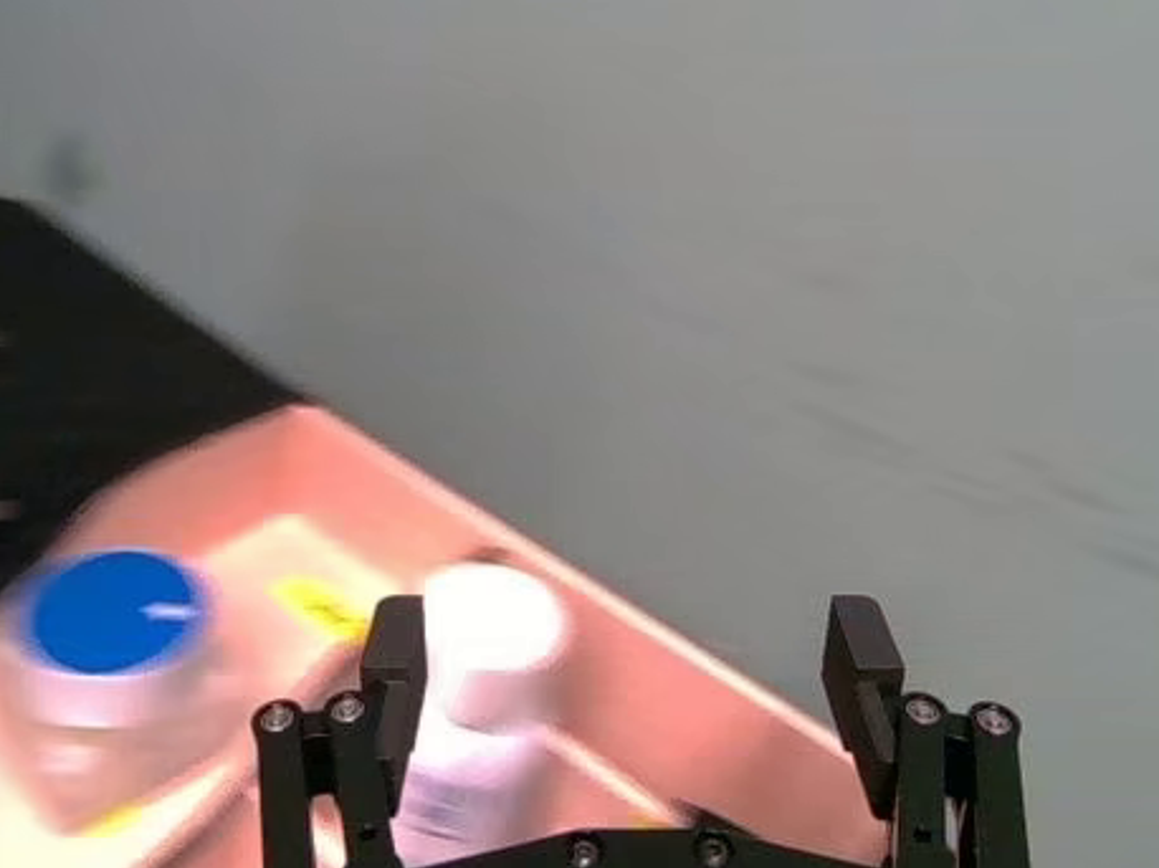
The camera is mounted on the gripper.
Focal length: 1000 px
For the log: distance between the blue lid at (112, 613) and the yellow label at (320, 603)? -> 11 cm
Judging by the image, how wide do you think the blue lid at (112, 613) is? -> 5 cm
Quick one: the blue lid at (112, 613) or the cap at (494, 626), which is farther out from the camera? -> the blue lid
